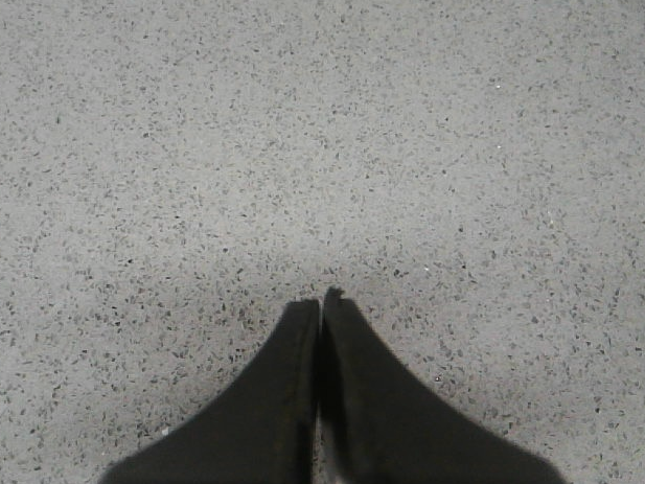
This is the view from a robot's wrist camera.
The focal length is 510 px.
distance from camera to pixel x=453, y=450? Use inches. Just the number. 2.6
Looking at this photo, what's the depth of pixel x=114, y=26? Use inches. Just the number. 11.7
How far back from the lens is pixel x=213, y=457? Use inches. Just the number. 2.5
